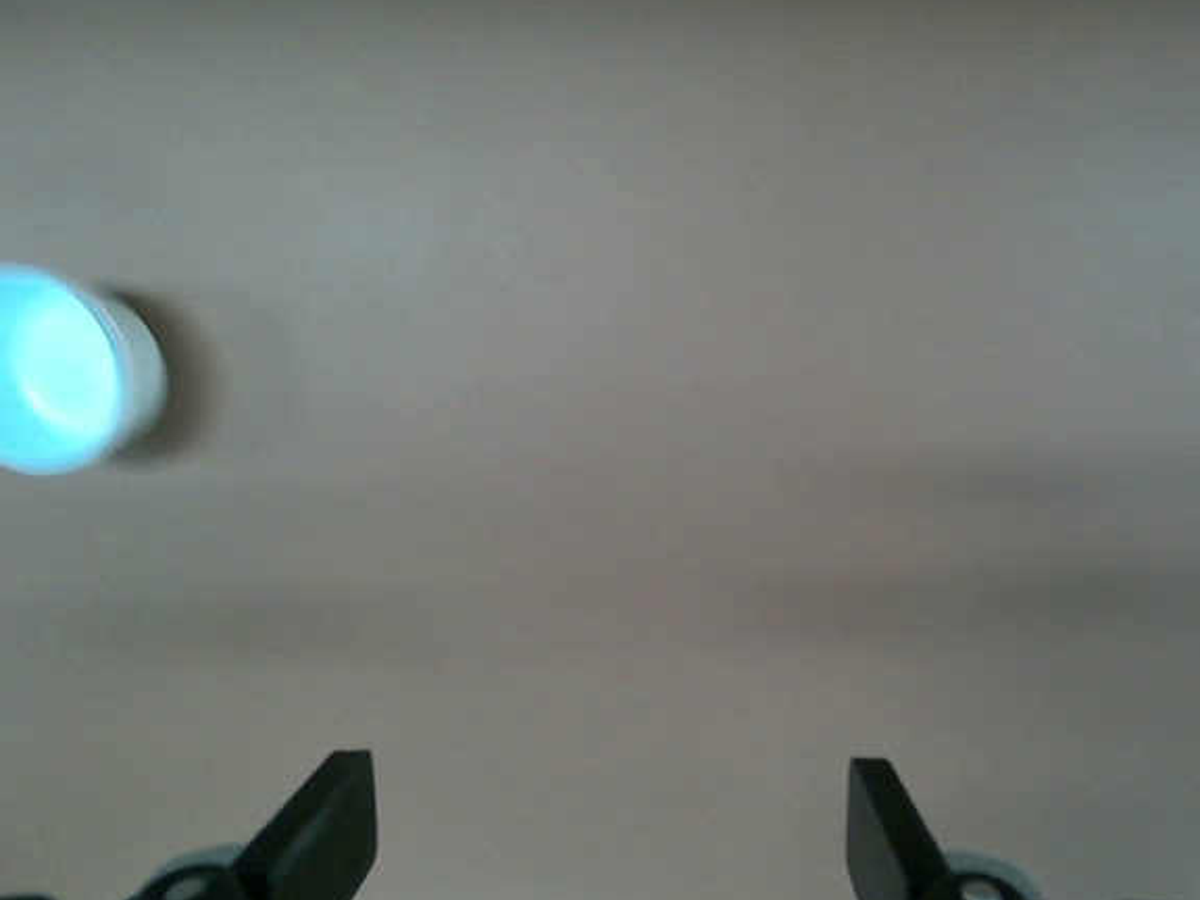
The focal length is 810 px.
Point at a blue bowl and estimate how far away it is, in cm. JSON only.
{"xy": [65, 373], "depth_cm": 54.1}
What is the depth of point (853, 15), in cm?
47.8
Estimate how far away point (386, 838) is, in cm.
60.6
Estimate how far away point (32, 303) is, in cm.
52.2
